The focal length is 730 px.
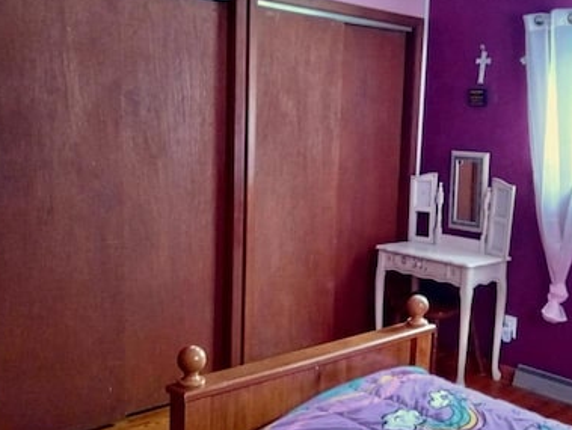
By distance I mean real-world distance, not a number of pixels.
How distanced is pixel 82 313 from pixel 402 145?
2022mm

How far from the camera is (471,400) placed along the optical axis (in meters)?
2.21

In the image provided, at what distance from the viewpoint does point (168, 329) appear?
337 cm

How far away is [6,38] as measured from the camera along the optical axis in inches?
109

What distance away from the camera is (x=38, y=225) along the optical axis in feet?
9.57

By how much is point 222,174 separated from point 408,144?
123 centimetres

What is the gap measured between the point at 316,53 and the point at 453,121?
0.89 meters

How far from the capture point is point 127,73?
307 cm

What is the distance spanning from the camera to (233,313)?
3496 millimetres

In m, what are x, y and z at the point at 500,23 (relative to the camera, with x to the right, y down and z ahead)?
(1.11, -0.99, 3.73)

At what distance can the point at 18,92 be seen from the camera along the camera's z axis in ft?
9.24

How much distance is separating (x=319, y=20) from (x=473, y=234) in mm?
1393

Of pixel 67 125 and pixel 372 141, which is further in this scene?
pixel 372 141

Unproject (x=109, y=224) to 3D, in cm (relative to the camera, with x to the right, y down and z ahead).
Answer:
(-73, 4, 311)

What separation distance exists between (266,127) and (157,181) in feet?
2.06

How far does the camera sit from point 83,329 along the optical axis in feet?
10.1

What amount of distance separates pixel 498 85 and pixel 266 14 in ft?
4.15

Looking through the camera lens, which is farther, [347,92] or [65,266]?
[347,92]

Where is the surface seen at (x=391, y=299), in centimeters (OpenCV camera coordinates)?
(61, 48, 413)

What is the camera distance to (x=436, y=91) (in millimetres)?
4081
